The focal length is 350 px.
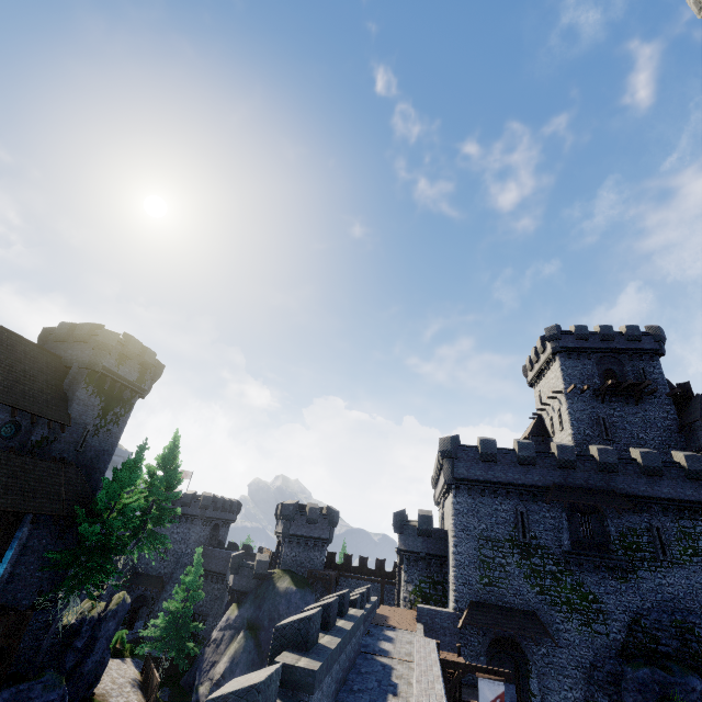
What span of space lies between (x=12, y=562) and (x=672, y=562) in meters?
43.5

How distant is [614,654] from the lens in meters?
23.2

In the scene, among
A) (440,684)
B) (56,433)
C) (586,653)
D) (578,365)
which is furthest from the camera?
(578,365)

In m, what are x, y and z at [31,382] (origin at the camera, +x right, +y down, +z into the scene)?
(-23.54, 2.30, 25.84)

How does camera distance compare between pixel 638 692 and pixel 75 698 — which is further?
pixel 75 698

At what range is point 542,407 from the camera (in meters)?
43.9

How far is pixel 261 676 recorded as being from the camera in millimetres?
8039

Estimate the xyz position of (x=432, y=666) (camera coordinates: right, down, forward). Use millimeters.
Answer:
(3121, 12045, 13406)

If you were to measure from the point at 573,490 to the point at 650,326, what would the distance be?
23468 millimetres

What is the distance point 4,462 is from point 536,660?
121 ft

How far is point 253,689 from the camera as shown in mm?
7605

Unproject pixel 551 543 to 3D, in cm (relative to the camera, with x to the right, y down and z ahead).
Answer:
(1520, 1462, 2666)

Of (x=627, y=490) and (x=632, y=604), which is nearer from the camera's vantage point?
(x=632, y=604)

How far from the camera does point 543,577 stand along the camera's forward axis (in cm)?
2577

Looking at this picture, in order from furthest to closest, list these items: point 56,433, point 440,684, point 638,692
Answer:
point 56,433, point 638,692, point 440,684

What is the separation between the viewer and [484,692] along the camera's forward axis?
1586 cm

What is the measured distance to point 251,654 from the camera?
31.3 metres

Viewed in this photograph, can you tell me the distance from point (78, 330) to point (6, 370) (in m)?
6.99

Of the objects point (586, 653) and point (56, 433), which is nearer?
point (586, 653)

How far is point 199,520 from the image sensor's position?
5041 centimetres

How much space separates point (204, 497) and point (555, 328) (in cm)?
5159

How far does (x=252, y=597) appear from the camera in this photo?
3591 centimetres

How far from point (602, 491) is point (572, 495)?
2445mm
